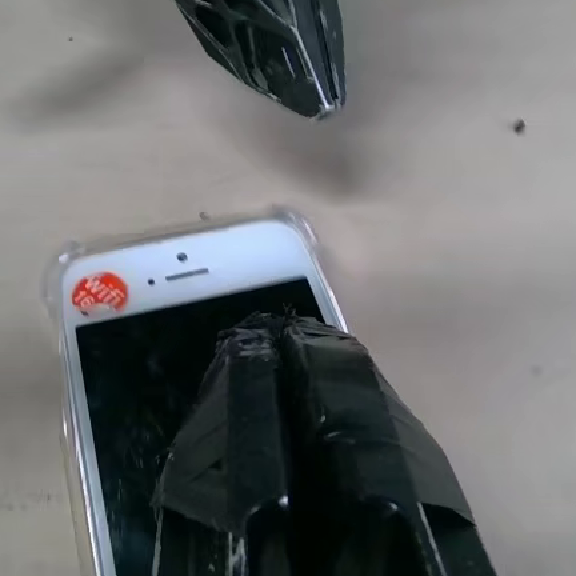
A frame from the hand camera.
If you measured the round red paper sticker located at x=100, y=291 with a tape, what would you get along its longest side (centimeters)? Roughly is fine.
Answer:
Probably 1 centimeter.
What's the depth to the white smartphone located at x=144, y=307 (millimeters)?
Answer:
Roughly 109 millimeters from the viewpoint.
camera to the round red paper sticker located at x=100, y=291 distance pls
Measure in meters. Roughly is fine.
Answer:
Roughly 0.11 meters.
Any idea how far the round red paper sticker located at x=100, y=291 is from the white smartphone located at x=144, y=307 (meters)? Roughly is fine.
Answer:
About 0.01 meters apart.
